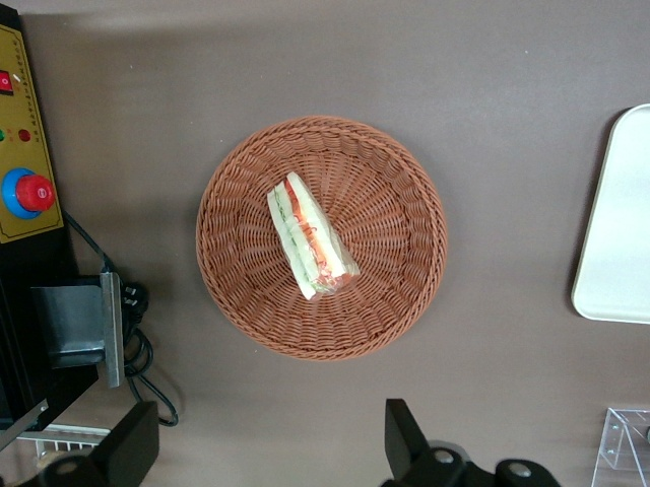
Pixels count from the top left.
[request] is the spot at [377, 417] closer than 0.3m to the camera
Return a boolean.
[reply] False
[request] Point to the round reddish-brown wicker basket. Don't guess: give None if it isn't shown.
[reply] [406, 174]
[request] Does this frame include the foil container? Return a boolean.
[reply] False
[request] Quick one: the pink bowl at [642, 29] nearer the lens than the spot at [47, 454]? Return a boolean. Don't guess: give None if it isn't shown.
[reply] None
